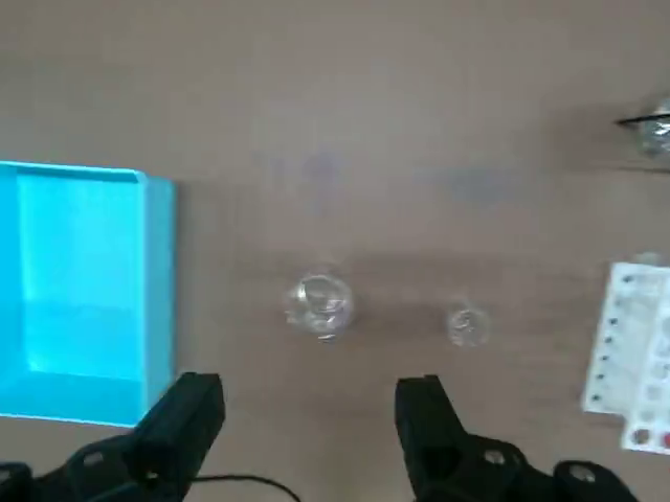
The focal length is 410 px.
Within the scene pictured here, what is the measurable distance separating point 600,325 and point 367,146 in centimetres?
41.1

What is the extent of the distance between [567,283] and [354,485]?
1.436 feet

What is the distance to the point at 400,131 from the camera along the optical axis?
1.758 ft

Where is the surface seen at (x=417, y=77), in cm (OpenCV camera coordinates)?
(10.3, -23.1, 52.5)

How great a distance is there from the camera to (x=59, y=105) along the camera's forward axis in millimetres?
547

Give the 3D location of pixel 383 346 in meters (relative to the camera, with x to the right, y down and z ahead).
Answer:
(0.066, 0.132, 0.584)

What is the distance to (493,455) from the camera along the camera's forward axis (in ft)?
0.300

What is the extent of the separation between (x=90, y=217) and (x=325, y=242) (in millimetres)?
335

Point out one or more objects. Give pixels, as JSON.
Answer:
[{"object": "beaker", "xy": [319, 304]}]

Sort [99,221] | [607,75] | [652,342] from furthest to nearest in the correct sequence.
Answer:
[99,221]
[607,75]
[652,342]

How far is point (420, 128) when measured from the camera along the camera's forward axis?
53.5 cm

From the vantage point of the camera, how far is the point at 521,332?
57.4 cm

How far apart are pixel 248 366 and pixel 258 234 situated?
197mm

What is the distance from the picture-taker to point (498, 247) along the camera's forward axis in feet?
1.823

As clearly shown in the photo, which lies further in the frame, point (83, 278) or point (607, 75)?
point (83, 278)

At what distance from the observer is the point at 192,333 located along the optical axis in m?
0.592

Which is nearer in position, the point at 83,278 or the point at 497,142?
the point at 497,142

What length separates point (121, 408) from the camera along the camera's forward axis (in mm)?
535
